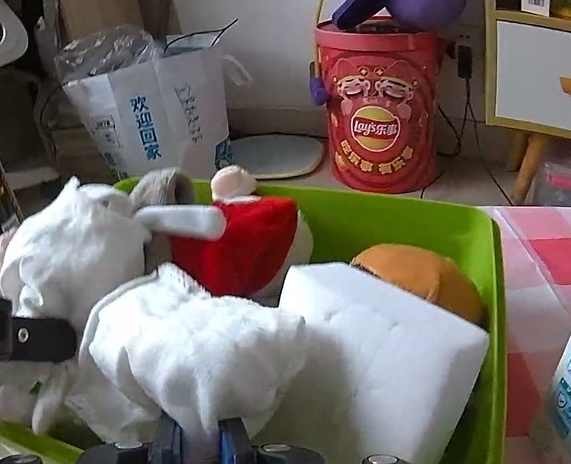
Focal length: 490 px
Q1. Depth reading at pixel [500, 53]? Answer in a sentence.
A1. From the lens, pixel [500, 53] is about 770 mm away.

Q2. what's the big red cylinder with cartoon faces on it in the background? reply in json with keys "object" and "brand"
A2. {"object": "large tub or canister", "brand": "lay's"}

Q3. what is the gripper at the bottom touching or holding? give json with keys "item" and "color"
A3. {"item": "soft, bunched fabric item", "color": "white"}

Q4. Which is the closer of the two, pixel [565, 421] or the bunched white cotton cloth at [191, 352]? Answer in a sentence.
A4. In the depth comparison of pixel [565, 421] and the bunched white cotton cloth at [191, 352], the closer one is the bunched white cotton cloth at [191, 352].

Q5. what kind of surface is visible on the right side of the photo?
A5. it's a surface covered with a pink, red and white checked cloth.

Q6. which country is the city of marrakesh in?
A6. morocco

Q7. Which is at less depth: pixel [327, 236] or pixel [139, 294]? Answer in a sentence.
A7. In this photo, of pixel [327, 236] and pixel [139, 294], the one closer to the camera is pixel [139, 294].

